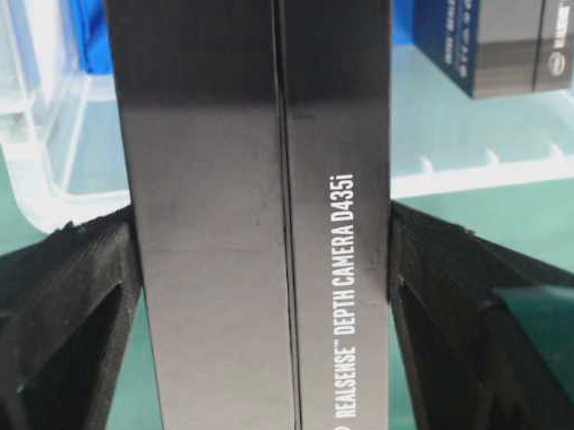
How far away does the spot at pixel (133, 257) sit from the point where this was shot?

About 147 millimeters

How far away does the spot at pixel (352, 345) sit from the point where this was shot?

About 160 millimeters

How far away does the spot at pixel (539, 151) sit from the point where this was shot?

About 328 millimeters

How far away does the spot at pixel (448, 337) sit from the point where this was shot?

About 122 millimeters

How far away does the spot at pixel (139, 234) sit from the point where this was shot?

About 148 millimeters

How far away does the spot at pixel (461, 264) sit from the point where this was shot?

About 119 millimeters

